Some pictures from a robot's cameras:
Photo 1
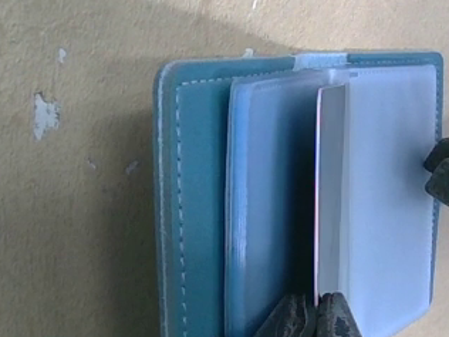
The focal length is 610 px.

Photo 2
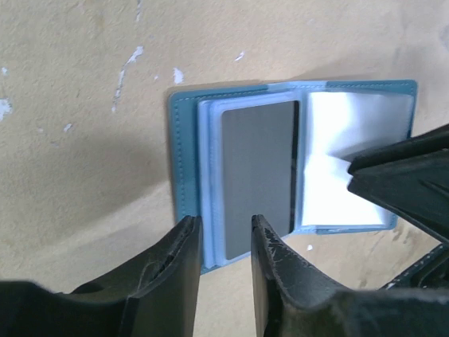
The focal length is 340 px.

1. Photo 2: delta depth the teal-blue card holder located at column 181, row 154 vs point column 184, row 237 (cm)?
around 5.9 cm
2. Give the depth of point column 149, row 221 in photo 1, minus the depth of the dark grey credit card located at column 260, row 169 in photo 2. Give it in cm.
-4.2 cm
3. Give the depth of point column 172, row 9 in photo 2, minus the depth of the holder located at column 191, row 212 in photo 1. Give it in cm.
2.7 cm
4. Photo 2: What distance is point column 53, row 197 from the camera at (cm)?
around 14.5 cm
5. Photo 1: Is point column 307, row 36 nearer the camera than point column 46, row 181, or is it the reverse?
point column 46, row 181
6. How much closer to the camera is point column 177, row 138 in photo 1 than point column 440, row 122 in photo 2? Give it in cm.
20.7 cm
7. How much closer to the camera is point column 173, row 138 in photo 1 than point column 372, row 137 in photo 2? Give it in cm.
7.7 cm
